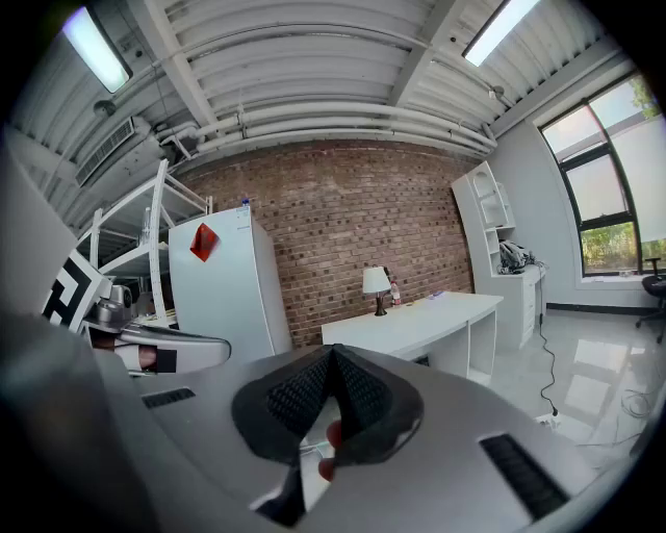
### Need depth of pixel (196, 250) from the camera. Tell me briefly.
Roughly 2.0 feet from the viewpoint.

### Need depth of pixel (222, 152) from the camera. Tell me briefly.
Roughly 3.8 feet from the viewpoint.

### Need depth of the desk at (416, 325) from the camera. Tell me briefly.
Roughly 2.6 feet from the viewpoint.

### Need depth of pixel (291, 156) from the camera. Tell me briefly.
Roughly 4.4 feet from the viewpoint.

